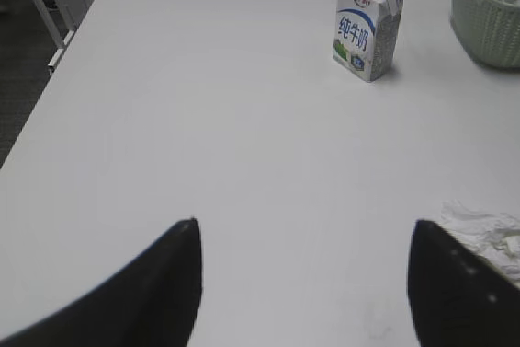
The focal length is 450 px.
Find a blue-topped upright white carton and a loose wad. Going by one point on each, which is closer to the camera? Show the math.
Blue-topped upright white carton: at (367, 27), depth ≈ 47.4 cm
Loose wad: at (510, 238), depth ≈ 36.5 cm
Depths: 36.5 < 47.4
Closer to the camera: loose wad
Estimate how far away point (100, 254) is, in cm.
37.8
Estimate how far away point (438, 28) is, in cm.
58.9
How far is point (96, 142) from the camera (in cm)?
46.5
